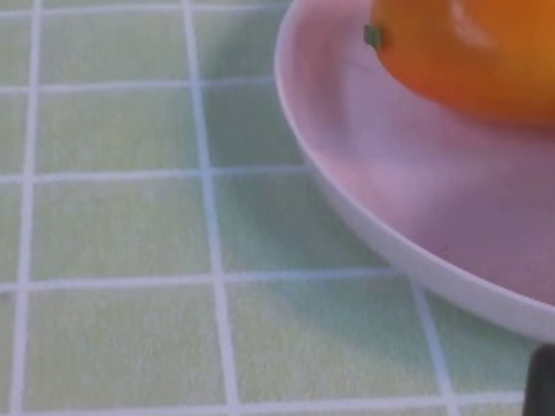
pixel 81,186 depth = 12.1in.
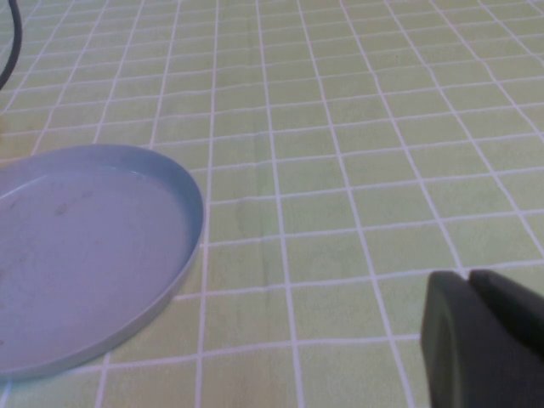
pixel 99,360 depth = 10.8in.
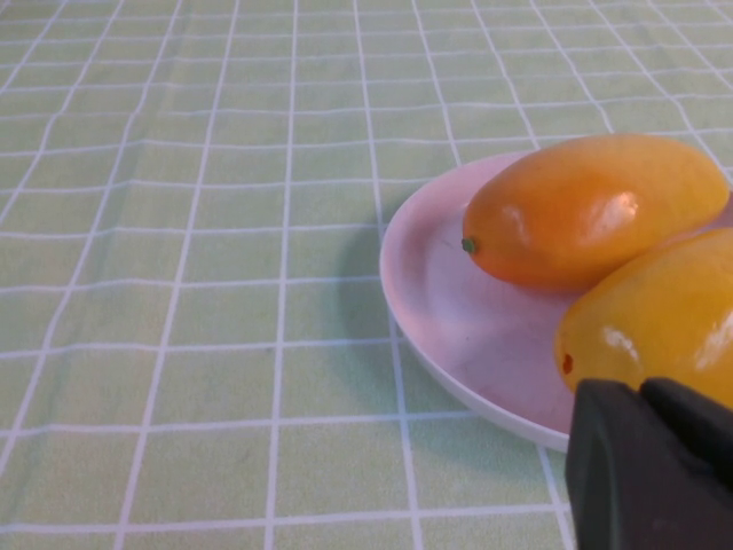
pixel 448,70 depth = 18.2in.
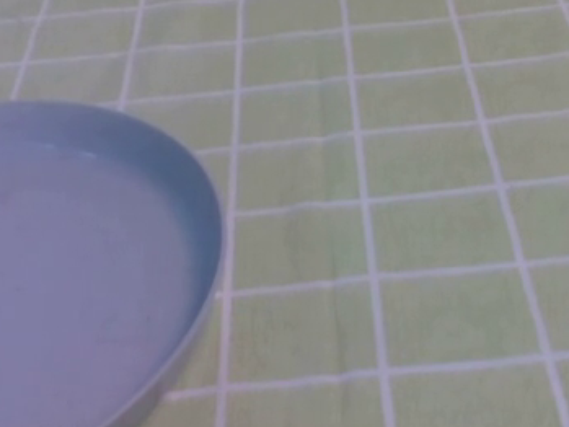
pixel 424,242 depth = 13.4in.
